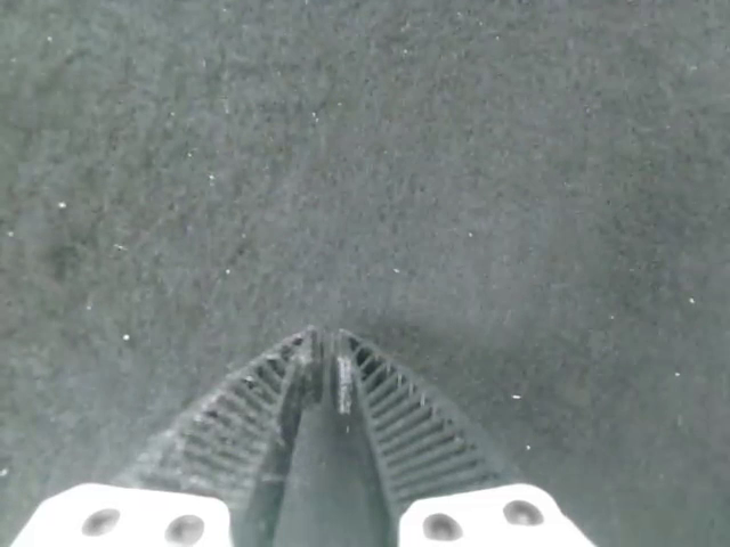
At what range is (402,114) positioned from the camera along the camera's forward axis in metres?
0.148

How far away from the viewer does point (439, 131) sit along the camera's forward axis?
14.9cm

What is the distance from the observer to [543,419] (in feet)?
0.479

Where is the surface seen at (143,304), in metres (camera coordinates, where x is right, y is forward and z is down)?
(-0.057, 0.138, 0.009)

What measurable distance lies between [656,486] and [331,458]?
0.093 meters

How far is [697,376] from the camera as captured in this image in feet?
0.495

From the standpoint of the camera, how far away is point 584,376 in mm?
148

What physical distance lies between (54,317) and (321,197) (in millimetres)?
77

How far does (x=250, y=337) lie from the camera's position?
0.140m

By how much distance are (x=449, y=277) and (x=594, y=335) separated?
45 mm

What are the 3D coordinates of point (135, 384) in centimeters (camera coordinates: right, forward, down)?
(-5.8, 13.6, 3.0)

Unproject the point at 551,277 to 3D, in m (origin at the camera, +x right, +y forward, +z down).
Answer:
(0.056, 0.149, 0.002)

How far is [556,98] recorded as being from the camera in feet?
0.501

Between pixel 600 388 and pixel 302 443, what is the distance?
3.36 inches

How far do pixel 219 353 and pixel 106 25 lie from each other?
0.312 ft

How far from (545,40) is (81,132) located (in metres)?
0.134

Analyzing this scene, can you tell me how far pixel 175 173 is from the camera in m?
0.141

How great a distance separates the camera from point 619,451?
0.147 meters
